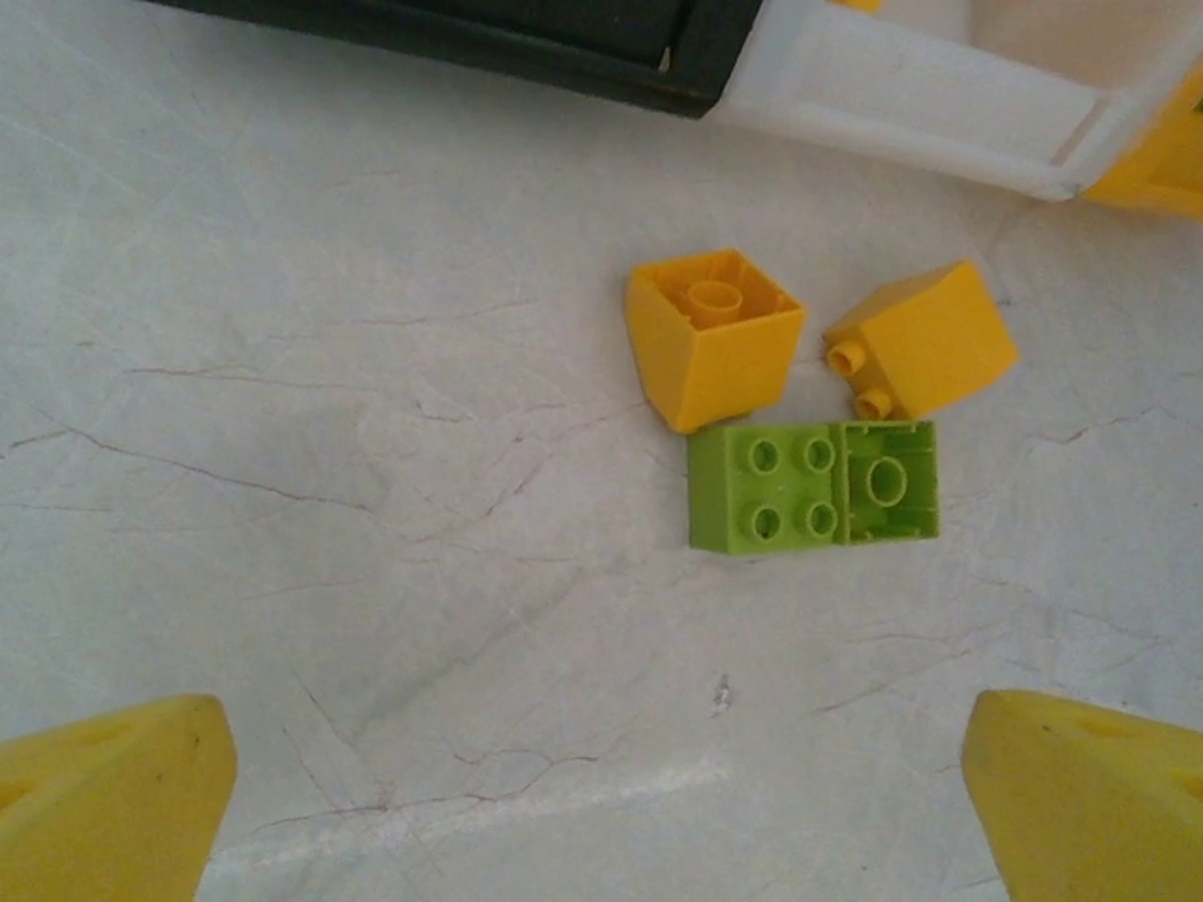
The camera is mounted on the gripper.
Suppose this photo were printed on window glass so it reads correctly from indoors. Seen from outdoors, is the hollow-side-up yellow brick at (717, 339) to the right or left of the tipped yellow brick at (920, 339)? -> right
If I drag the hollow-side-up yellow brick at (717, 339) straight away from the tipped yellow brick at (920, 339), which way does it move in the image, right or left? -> left
